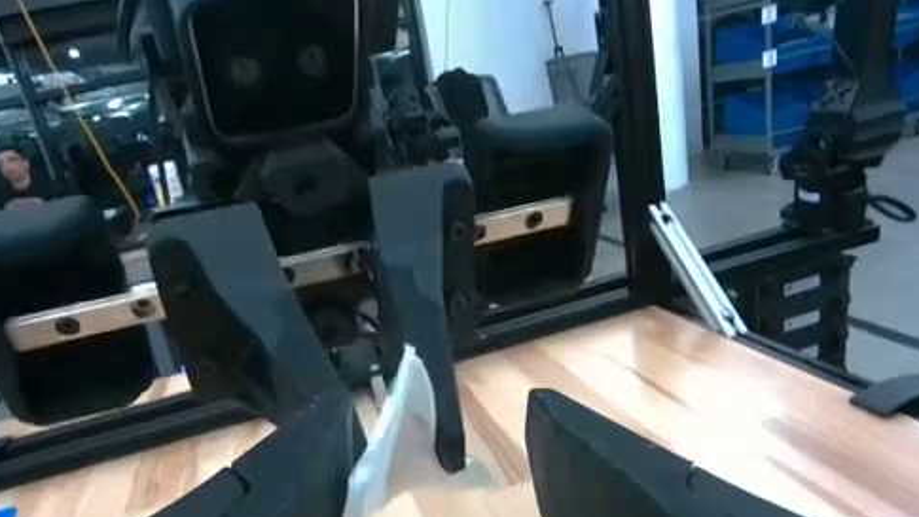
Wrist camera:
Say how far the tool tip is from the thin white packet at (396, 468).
1.3 centimetres.
